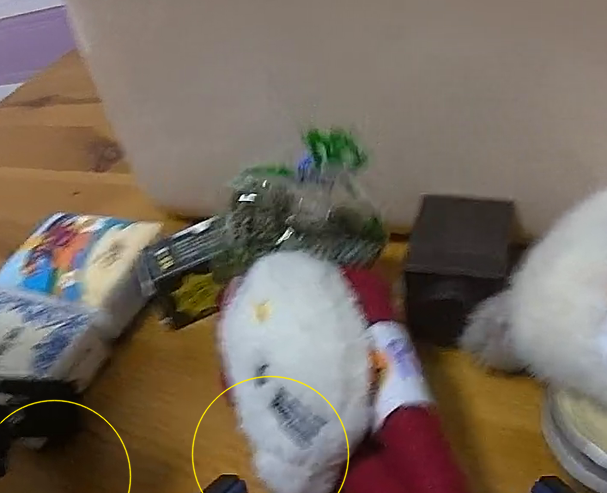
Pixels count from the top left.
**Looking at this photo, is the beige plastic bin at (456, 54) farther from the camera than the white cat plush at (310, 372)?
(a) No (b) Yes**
b

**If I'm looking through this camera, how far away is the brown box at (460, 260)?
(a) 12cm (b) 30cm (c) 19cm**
c

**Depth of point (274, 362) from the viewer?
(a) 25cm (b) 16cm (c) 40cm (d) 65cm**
b

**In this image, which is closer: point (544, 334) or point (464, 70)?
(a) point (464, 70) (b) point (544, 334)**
b

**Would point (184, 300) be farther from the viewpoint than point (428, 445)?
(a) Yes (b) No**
a

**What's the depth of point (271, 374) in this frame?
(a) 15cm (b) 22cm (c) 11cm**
a

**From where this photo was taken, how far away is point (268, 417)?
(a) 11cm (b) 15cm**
b

